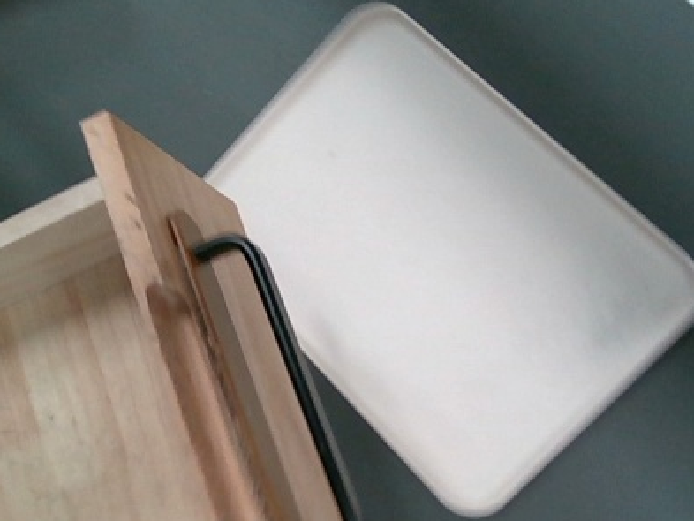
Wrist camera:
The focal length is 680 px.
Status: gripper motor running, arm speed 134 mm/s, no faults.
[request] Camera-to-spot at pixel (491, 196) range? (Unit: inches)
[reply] 22.5 inches
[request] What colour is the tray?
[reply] The tray is white.
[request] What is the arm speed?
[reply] The arm speed is 134 mm/s.
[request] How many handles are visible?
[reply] One handle.
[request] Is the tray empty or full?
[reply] The tray is empty.
